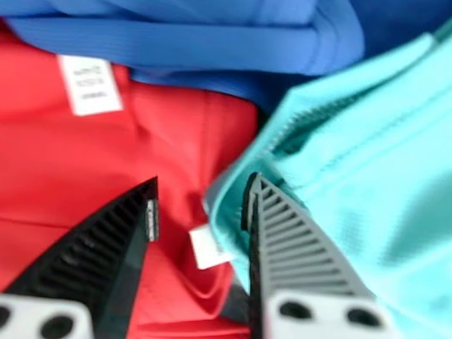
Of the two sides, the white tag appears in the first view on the left.
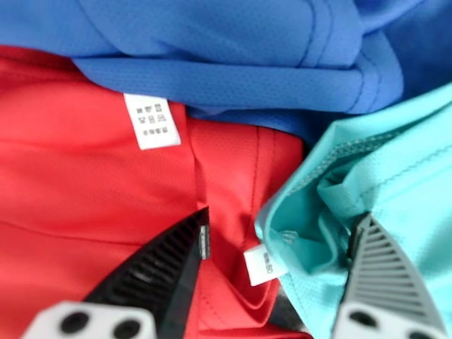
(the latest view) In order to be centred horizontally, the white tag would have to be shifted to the right.
